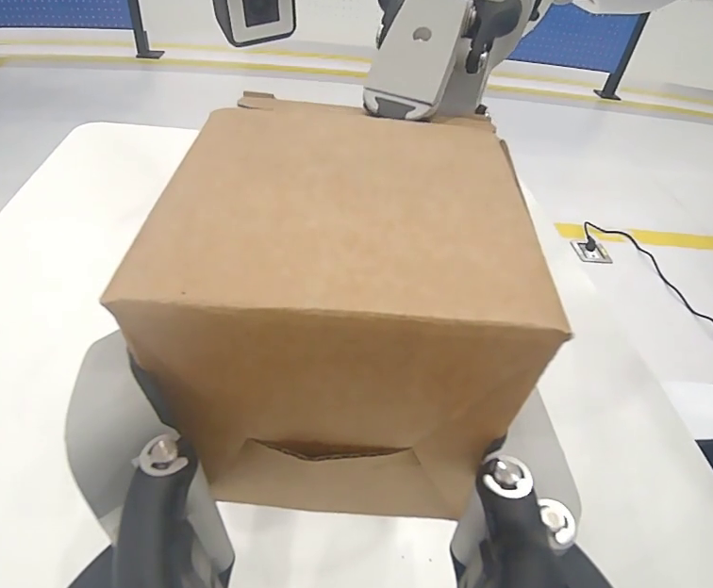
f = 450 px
> What distance separates pixel (x=27, y=175) from the camera? Reply in plain English.
Close to 168.5 cm.
> Okay, pixel (x=299, y=178) versus pixel (x=156, y=85): which one's closer to the camera? Reply in plain English.
Pixel (x=299, y=178) sits closer.
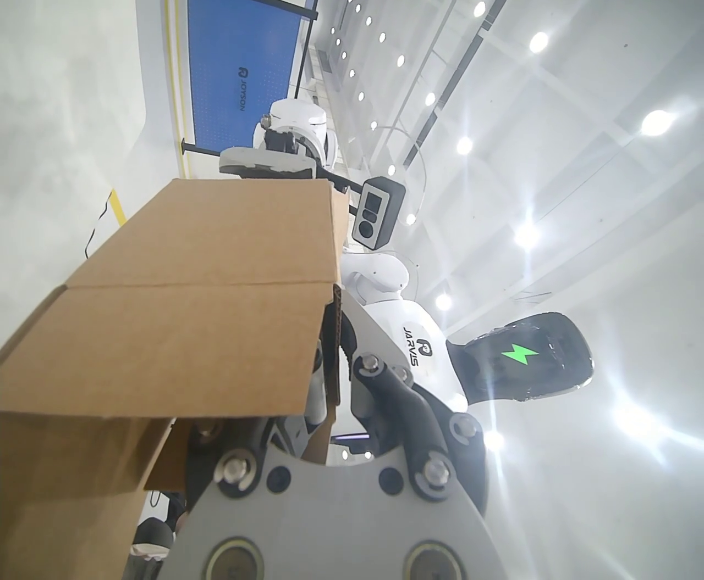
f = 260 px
> What distance separates pixel (x=597, y=491) from the camera? Reply in plain English.
Close to 263.6 cm.
> Okay, pixel (x=562, y=180) versus pixel (x=449, y=148): which one's closer to the camera? Reply in plain English.
Pixel (x=562, y=180) sits closer.
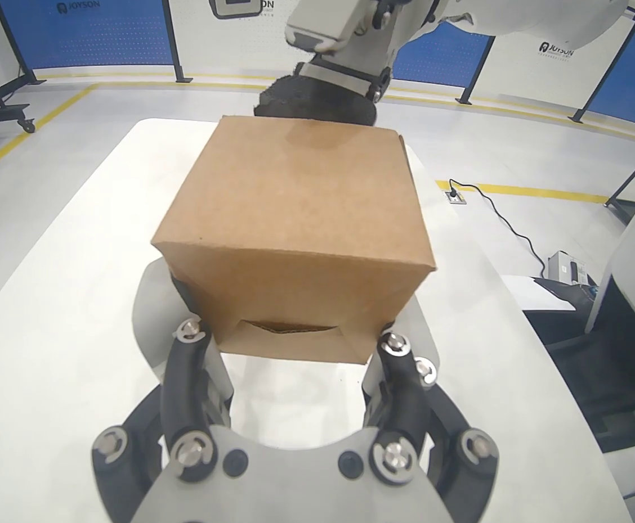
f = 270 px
> What distance separates pixel (x=389, y=413) from the camera? Reply in plain English.
Close to 7.3 cm.
> Okay, pixel (x=302, y=19) versus pixel (x=210, y=241): which one's closer to the camera? Reply in plain English.
Pixel (x=210, y=241) sits closer.
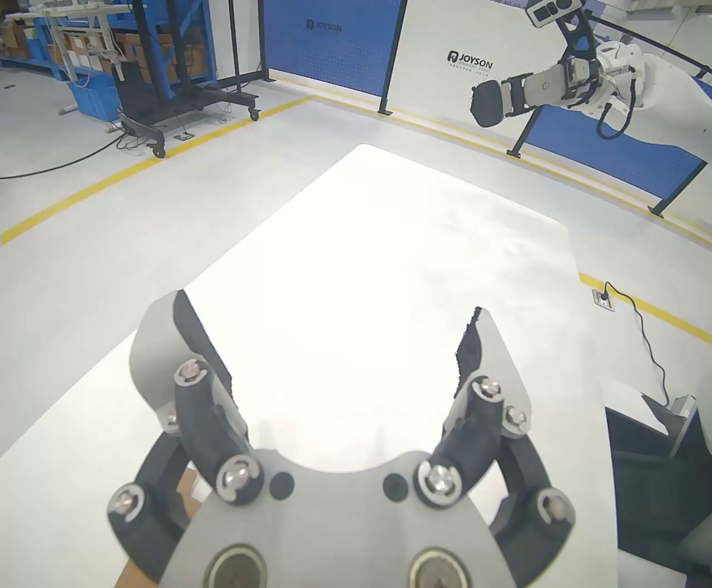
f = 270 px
> What distance separates pixel (x=297, y=354) from the camera? Reply in plain English.
Close to 32.3 cm.
> Okay, pixel (x=315, y=165) versus pixel (x=554, y=337): which one's closer to the camera? Reply in plain English.
Pixel (x=554, y=337) sits closer.
